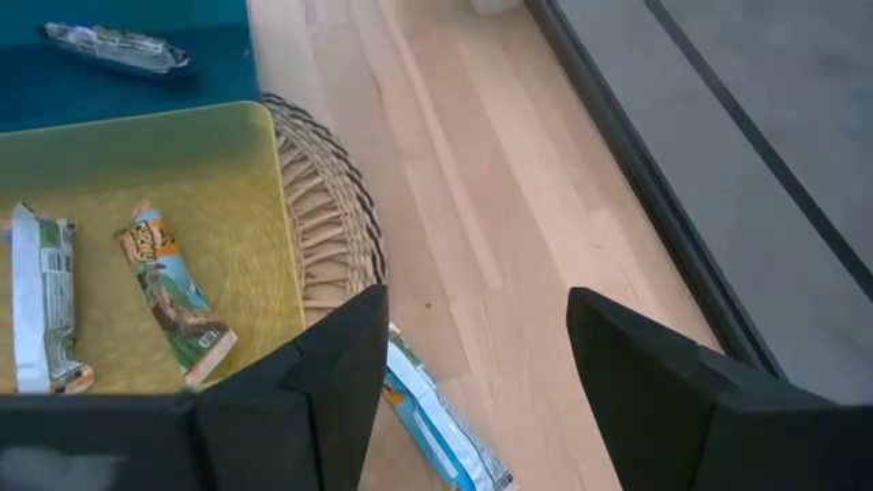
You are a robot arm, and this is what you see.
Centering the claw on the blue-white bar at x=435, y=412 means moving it 1 centimeter left and 14 centimeters down.
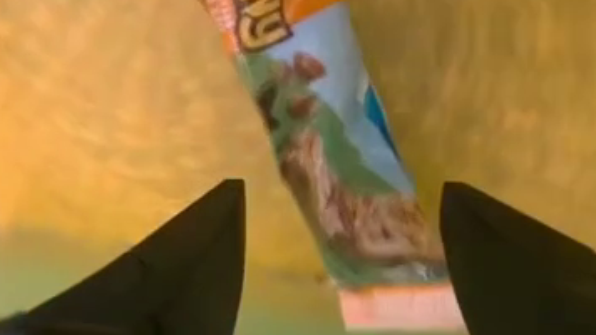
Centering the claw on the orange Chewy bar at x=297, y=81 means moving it 1 centimeter left and 2 centimeters up.
